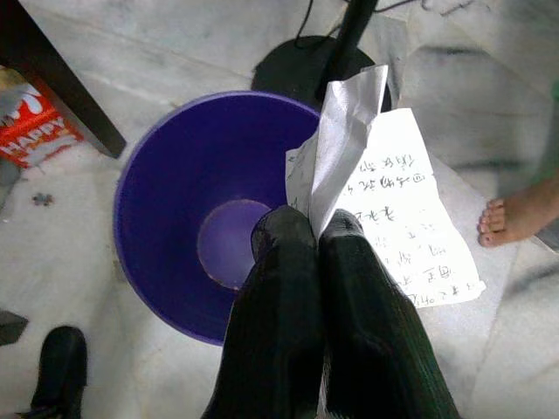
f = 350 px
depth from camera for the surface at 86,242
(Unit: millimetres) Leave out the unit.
629
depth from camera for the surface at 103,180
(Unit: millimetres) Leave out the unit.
654
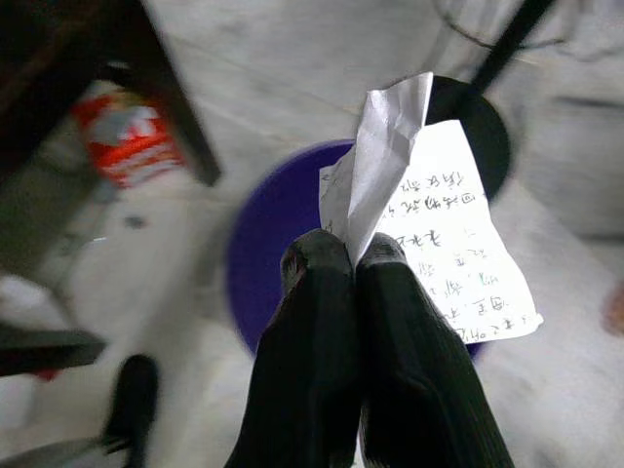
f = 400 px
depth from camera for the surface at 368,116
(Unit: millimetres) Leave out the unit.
97
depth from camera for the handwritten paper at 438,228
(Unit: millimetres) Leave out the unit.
121
